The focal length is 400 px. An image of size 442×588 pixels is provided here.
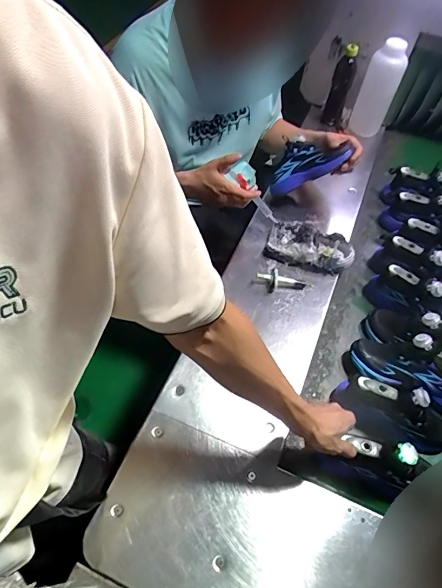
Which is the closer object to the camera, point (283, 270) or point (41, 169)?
point (41, 169)

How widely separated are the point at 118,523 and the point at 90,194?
0.568 m

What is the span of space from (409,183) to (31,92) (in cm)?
104.8

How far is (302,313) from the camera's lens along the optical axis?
0.837 metres

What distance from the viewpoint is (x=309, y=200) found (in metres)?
1.061

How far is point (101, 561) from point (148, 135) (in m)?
0.610

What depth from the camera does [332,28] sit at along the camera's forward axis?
3.680 feet

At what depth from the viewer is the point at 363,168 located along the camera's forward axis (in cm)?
116.7

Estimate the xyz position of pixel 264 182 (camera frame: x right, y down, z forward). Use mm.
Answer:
(115, -297, 1055)

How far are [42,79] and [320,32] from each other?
122.7 cm

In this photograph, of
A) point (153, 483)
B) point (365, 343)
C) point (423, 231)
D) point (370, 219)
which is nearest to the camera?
point (153, 483)

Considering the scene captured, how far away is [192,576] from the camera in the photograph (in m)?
0.582

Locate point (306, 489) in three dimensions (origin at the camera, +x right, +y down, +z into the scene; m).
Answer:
(0.139, 0.320, 0.652)

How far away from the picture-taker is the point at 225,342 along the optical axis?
1.413 feet

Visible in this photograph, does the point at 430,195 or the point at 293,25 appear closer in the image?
the point at 430,195

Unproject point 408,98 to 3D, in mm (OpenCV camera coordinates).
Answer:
(610, -636, 1295)

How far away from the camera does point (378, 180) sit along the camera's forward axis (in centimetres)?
112.6

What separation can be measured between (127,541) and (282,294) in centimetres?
54.0

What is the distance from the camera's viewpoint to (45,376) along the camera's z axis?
0.314 m

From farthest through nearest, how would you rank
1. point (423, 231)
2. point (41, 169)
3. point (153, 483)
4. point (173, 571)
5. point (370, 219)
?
point (370, 219), point (423, 231), point (153, 483), point (173, 571), point (41, 169)

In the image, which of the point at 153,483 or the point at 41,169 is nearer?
the point at 41,169

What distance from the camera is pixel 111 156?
0.770 feet

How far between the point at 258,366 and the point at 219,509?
311mm
